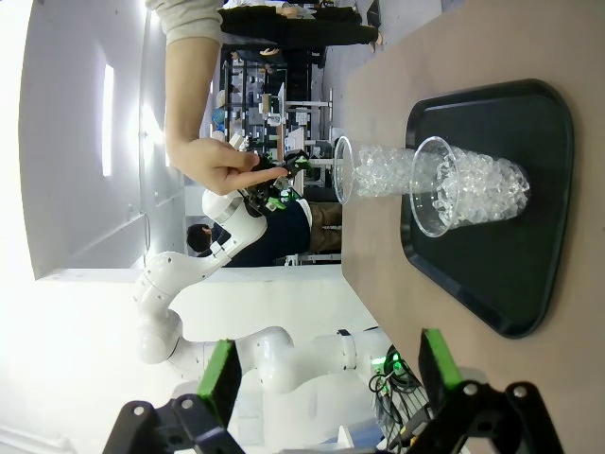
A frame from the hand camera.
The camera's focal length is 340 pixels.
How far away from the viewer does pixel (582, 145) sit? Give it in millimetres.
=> 218
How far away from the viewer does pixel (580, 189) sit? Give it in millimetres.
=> 228
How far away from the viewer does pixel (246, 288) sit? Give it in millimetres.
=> 1138
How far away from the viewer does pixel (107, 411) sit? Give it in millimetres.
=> 1127
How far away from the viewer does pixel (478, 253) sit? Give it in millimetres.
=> 391
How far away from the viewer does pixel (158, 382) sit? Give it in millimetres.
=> 1131
